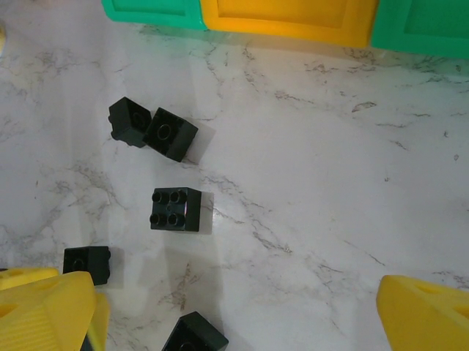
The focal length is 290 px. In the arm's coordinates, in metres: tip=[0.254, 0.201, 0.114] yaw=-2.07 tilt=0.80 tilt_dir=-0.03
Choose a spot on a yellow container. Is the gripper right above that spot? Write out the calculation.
Yellow container: pixel (342, 22)
Spot straight below the gripper: (304, 272)
Gap right in the image ≈ 0.039 m
Gap up in the image ≈ 0.139 m
Image right, in the arm's axes = (cos(yaw), sin(yaw)) = (cos(-2.07), sin(-2.07)) = (-0.479, -0.878)
Image up, in the arm's axes = (-sin(yaw), cos(yaw)) = (0.878, -0.479)
Move = gap right × image right + gap up × image up = 0.039 × (-0.479, -0.878) + 0.139 × (0.878, -0.479) = (0.103, -0.101) m
Target = tip + move = (0.254, 0.201) + (0.103, -0.101) = (0.357, 0.100) m
Length of the move = √(0.103² + (-0.101)²) = 0.144 m
Lined up (within 0.02 m)? 0.144 ≥ 0.02, so no
